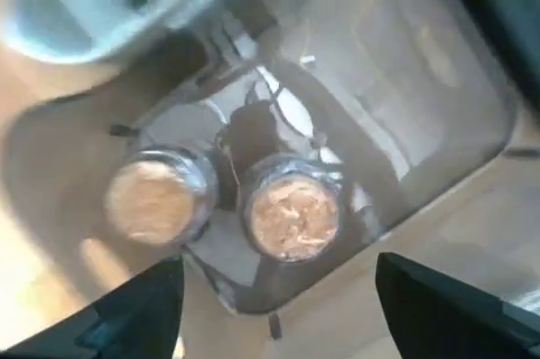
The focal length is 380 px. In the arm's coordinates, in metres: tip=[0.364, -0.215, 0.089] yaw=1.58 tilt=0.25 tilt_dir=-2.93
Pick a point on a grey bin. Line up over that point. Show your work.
Grey bin: at (442, 95)
Going straight down, the gripper lands at: (275, 253)
Error right in the picture ≈ 0.083 m
Error up in the picture ≈ 0.066 m
Picture right, in the arm's axes = (cos(yaw), sin(yaw)) = (cos(1.58), sin(1.58)) = (-0.009, 1.000)
Picture up, in the arm's axes = (-sin(yaw), cos(yaw)) = (-1.000, -0.009)
Move = error right × picture right + error up × picture up = 0.083 × (-0.009, 1.000) + 0.066 × (-1.000, -0.009) = (-0.067, 0.082) m
Target = tip + move = (0.364, -0.215) + (-0.067, 0.082) = (0.297, -0.133) m
Length of the move = √((-0.067)² + 0.082²) = 0.106 m
Lined up to begin with (within 0.02 m)? 0.106 ≥ 0.02, so no
